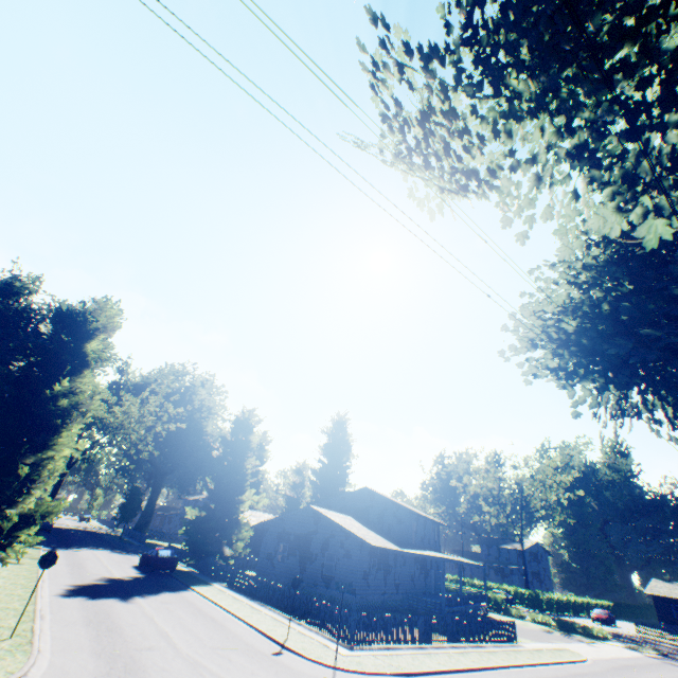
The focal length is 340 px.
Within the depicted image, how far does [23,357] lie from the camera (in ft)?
65.5

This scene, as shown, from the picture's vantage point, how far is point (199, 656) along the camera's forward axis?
11922mm

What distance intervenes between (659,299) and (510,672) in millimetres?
19206

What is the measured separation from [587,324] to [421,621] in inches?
749

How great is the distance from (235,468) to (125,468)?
4729 cm

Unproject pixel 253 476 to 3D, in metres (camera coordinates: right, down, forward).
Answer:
(-15.07, 24.24, 59.91)

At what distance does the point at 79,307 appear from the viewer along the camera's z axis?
22938mm

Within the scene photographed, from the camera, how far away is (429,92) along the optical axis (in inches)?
211

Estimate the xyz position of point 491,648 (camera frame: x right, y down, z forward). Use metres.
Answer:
(8.95, 18.25, 19.97)

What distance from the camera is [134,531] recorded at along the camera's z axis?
57594 mm

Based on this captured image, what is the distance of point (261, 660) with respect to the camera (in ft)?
40.9

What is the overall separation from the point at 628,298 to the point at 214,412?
6499 centimetres

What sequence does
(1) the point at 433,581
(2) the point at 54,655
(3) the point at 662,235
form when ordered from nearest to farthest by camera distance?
(3) the point at 662,235 < (2) the point at 54,655 < (1) the point at 433,581

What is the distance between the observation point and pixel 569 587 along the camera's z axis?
249 feet

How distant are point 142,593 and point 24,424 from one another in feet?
38.5

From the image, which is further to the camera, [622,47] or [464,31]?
[622,47]

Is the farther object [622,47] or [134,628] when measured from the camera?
[134,628]

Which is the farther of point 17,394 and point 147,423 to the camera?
point 147,423

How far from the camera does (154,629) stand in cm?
1390

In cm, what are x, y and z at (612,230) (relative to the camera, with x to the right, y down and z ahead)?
(593, -235, 734)

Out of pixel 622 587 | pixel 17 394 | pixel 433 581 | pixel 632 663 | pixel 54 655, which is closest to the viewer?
pixel 54 655

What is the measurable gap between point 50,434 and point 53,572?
9.69 meters

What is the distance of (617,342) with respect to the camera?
6.83 meters
